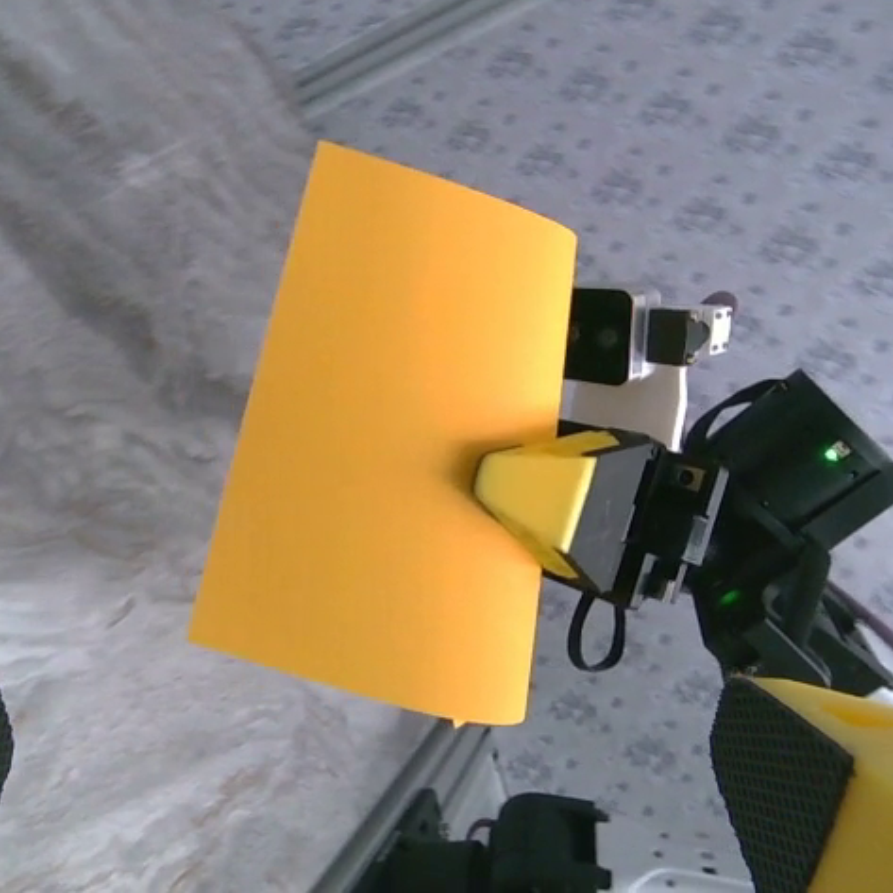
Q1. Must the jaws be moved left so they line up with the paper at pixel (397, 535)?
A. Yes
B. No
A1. B

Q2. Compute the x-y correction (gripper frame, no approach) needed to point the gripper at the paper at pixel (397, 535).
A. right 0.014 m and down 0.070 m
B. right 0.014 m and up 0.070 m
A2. A

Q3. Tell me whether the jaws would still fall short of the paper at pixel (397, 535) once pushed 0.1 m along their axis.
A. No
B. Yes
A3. B

